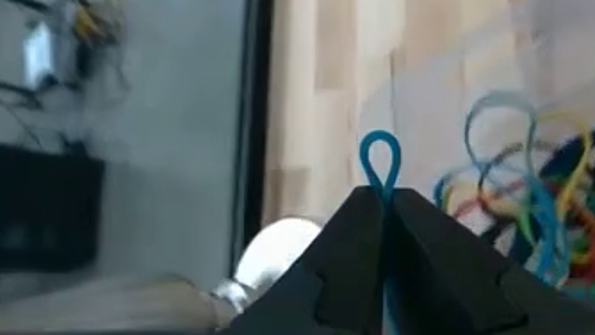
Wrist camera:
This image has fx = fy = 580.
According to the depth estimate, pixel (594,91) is 0.3 meters from the camera.
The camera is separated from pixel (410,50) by 0.4 meters.
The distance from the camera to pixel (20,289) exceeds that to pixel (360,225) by 2.6 meters.
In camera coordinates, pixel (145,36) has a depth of 2.6 meters.
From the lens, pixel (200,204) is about 2.1 meters away.
